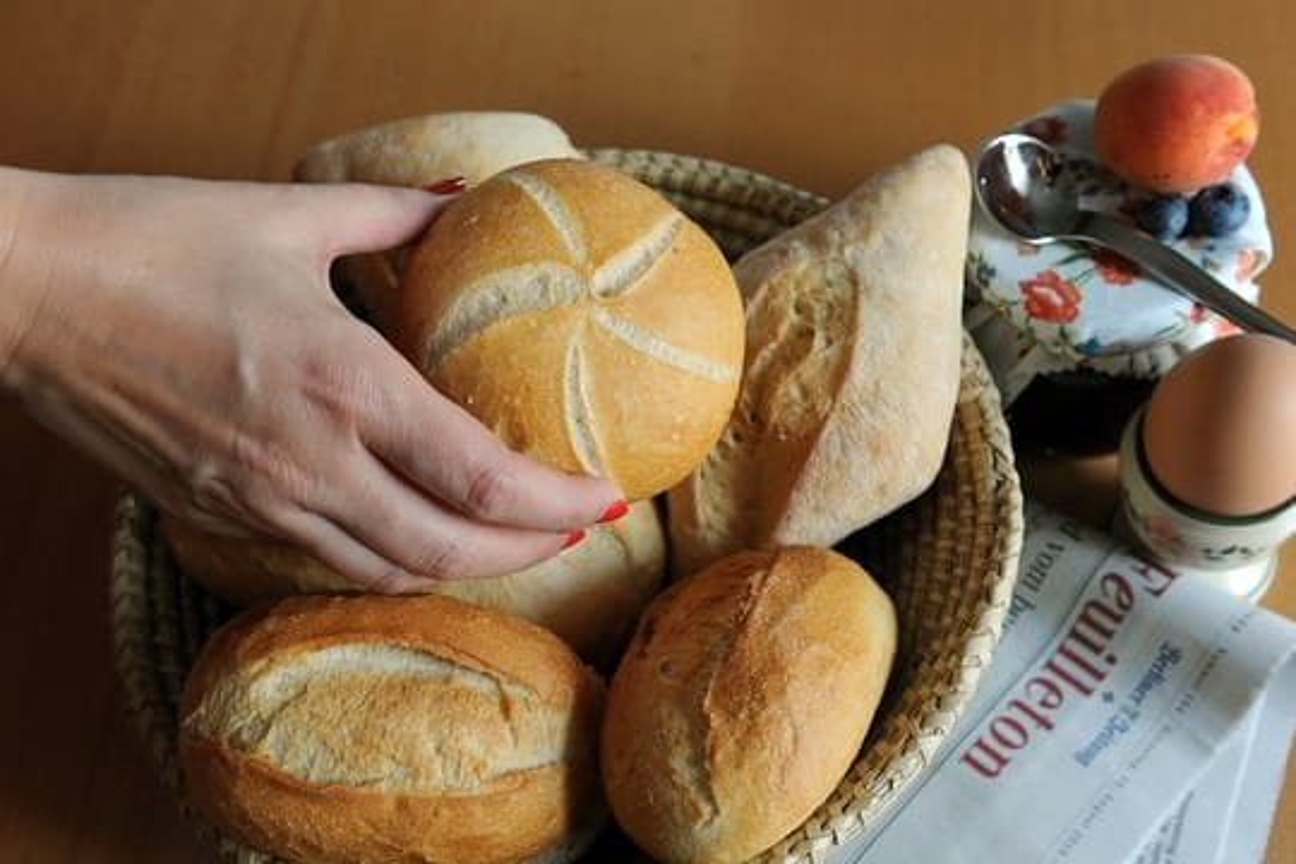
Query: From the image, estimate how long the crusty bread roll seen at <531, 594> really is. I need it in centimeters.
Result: 12.6 centimeters
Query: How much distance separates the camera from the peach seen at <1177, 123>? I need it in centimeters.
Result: 56.3 centimeters
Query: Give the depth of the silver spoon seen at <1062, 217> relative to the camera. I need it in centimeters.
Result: 58.0 centimeters
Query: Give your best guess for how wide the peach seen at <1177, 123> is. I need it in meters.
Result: 0.047 meters
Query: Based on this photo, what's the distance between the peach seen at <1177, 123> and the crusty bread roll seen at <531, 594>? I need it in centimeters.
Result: 22.9 centimeters
